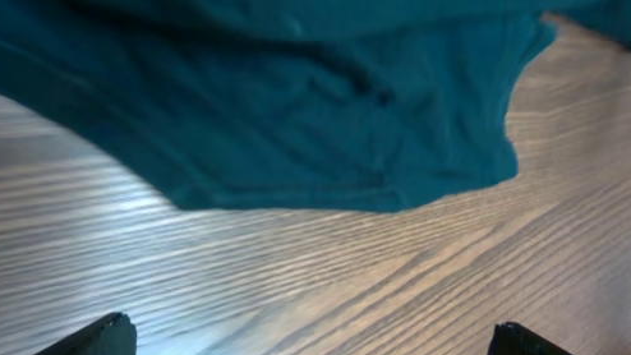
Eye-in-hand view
1. Of the spot at [111, 97] and the spot at [557, 158], which one is farther from the camera?
The spot at [557, 158]
2. Work out how far the spot at [436, 194] is from the camera's viewpoint.
25.2 cm
3. Tell me by how much the spot at [265, 130] is farther from the camera than the spot at [56, 5].
4.4 cm
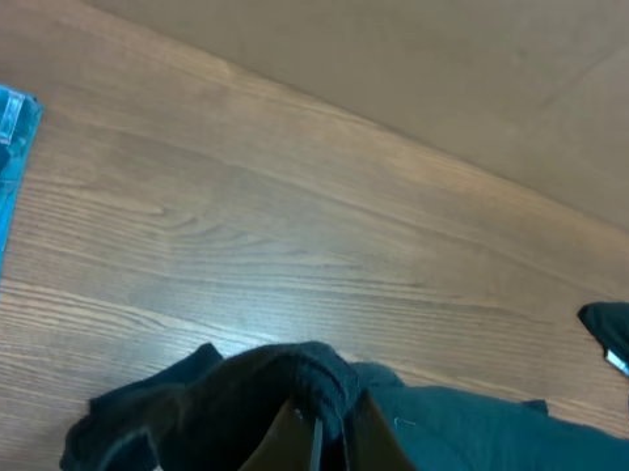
4. Of the spot at [131, 221] and the spot at [617, 332], which one is farther from the camera?
The spot at [617, 332]
5. Work out how far the spot at [340, 250] is from the camera's viewpoint.
58.4 cm
6. Tell me by how much the spot at [569, 266] is farther from the camera than the spot at [108, 246].
28.8 cm
